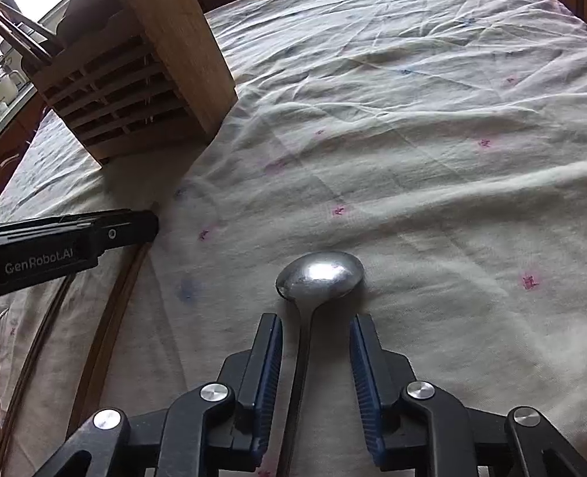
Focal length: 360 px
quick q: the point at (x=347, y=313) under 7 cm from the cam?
no

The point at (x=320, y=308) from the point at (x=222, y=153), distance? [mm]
139 mm

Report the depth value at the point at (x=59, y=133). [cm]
47.1 cm

